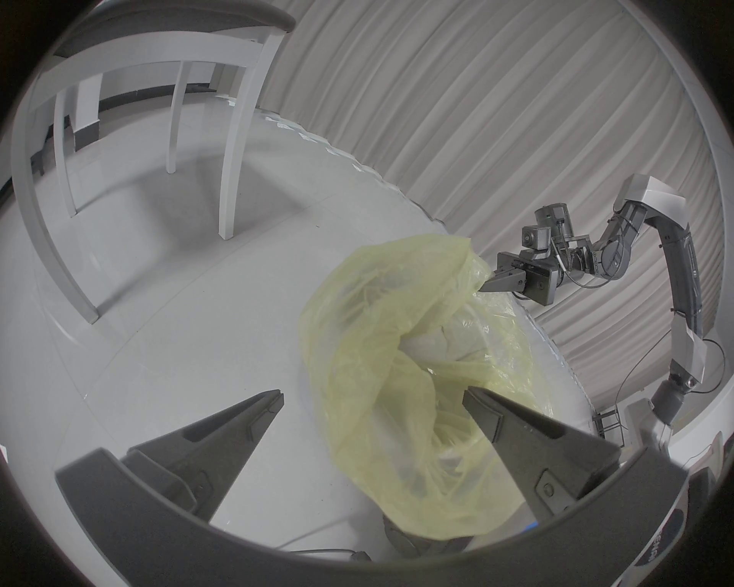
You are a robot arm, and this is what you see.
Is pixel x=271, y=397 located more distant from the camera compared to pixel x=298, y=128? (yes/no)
No.
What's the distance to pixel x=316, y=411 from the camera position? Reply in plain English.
0.311 m, roughly.
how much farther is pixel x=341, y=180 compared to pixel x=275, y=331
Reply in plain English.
By about 0.536 m.
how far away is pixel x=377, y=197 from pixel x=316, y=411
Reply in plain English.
That's roughly 1.001 m.
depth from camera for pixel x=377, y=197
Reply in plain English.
0.989 m or so.
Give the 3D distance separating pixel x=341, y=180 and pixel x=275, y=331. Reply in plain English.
I'd say 0.829 m.
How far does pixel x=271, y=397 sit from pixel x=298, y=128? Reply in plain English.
The distance is about 1.618 m.
